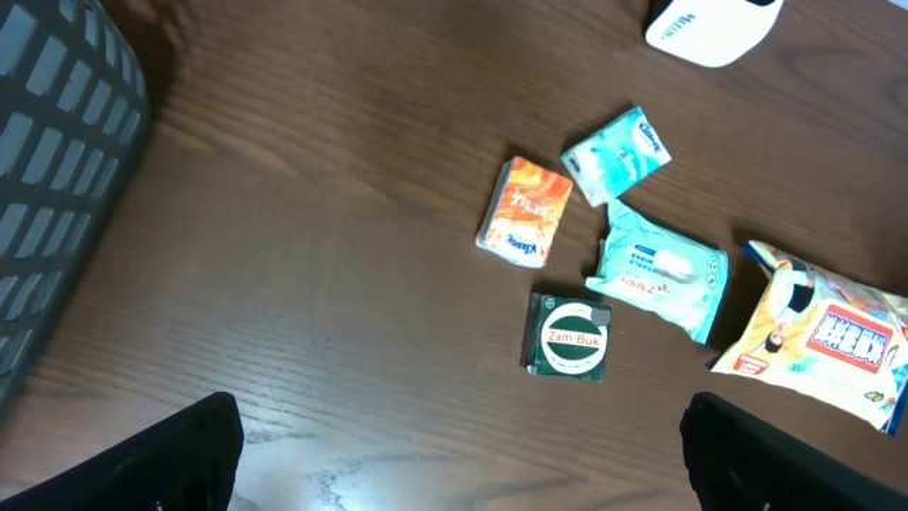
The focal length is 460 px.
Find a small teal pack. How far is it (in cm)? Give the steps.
Location: (613, 161)
Edges: (578, 183), (655, 132)
Apparent span = √((655 - 578)² + (183 - 132)²) = 92 px
True span ≈ 7.6 cm
Distance from the camera = focal length × true span / apparent span = 460 × 7.6 / 92 = 38.0 cm
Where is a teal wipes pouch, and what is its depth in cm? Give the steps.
Location: (663, 271)
Edges: (602, 244), (719, 301)
Apparent span = √((719 - 602)² + (301 - 244)²) = 130 px
True span ≈ 11.2 cm
Distance from the camera = focal length × true span / apparent span = 460 × 11.2 / 130 = 39.6 cm
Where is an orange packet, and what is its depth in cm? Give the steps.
Location: (531, 193)
Edges: (507, 259), (541, 167)
Apparent span = √((541 - 507)² + (259 - 167)²) = 98 px
True span ≈ 7.5 cm
Distance from the camera = focal length × true span / apparent span = 460 × 7.5 / 98 = 35.2 cm
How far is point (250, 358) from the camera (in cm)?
33.1
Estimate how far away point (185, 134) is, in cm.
32.5
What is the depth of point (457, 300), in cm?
36.6
